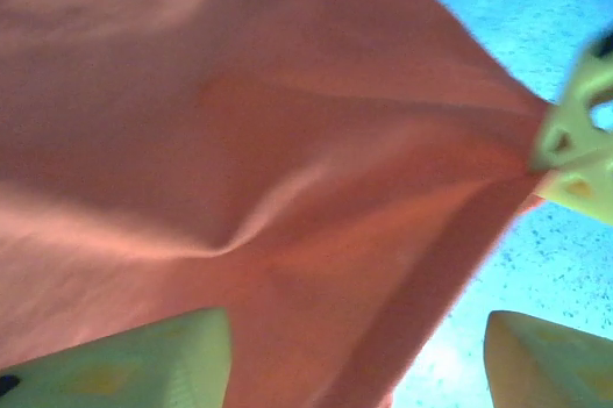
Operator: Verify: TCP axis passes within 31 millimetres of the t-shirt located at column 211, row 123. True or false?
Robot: False.
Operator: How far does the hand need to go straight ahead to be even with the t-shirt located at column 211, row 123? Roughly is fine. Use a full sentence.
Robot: For the fingertips to be even with the t-shirt located at column 211, row 123, the arm must advance 0.11 metres.
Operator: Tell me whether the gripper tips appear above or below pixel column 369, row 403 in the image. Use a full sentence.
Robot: The gripper tips appear above pixel column 369, row 403 in the image.
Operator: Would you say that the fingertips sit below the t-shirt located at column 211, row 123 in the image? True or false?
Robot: True.
